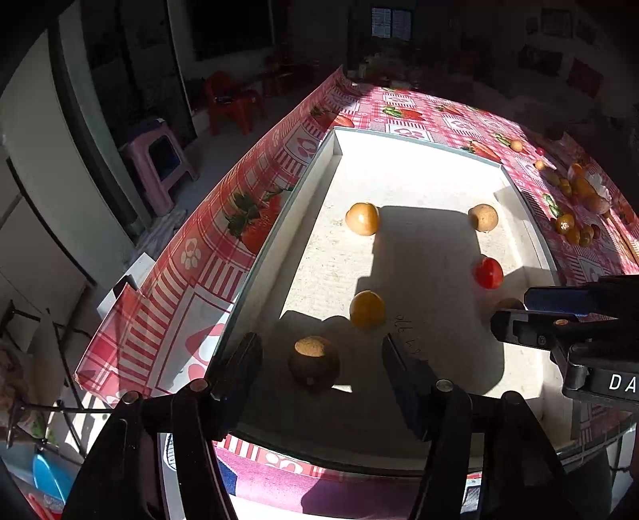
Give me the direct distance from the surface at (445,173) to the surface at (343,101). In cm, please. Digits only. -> 29.5
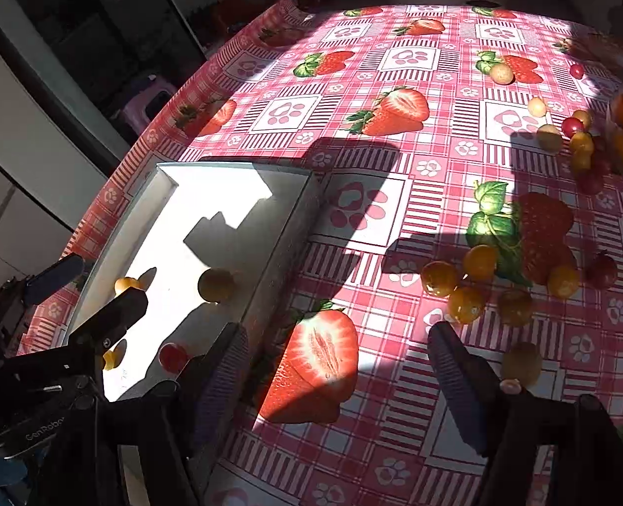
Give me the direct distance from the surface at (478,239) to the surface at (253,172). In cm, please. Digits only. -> 18.0
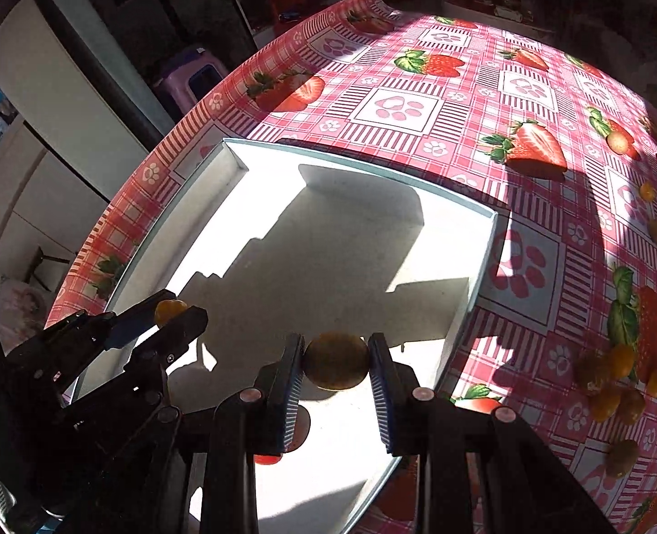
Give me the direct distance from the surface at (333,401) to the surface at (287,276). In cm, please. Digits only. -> 8.0
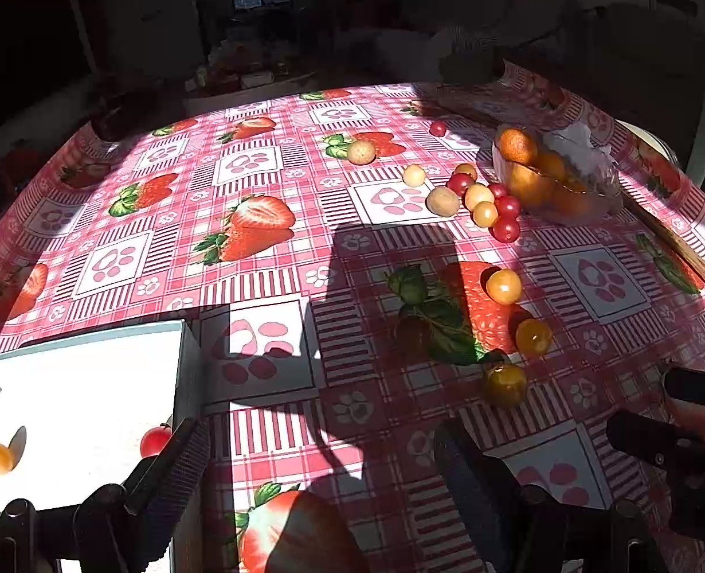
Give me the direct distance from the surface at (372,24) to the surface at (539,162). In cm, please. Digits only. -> 255.1
